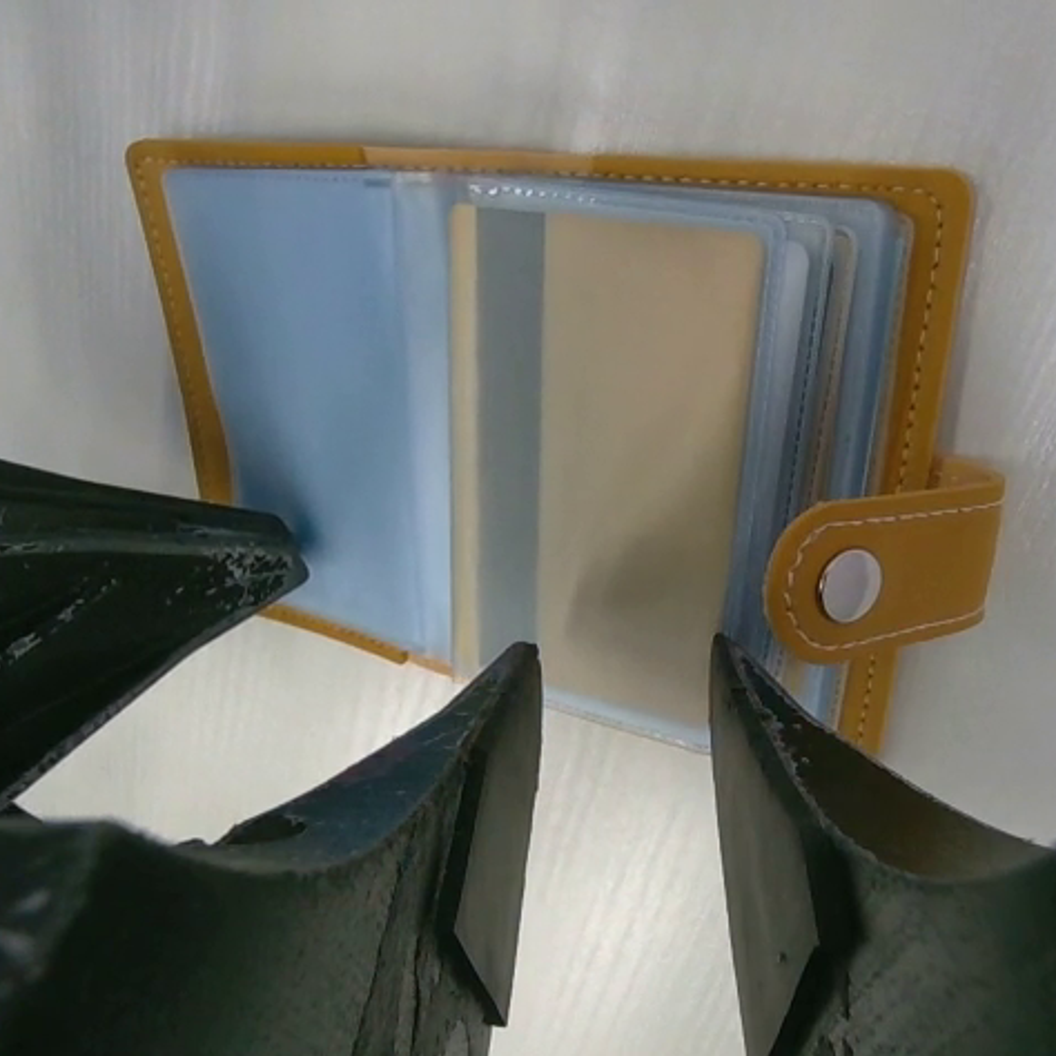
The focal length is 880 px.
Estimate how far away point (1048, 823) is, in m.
0.148
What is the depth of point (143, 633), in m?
0.171
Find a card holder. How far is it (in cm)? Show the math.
Pixel: (328, 290)
Edges: (550, 699), (572, 156)
Apparent size = √((572 − 550)² + (699 − 156)²) = 543 px
True size ≈ 9.7 cm
Distance = focal length × true size ÷ apparent size = 880 × 9.7 ÷ 543 = 15.7 cm
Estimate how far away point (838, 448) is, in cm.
13.1
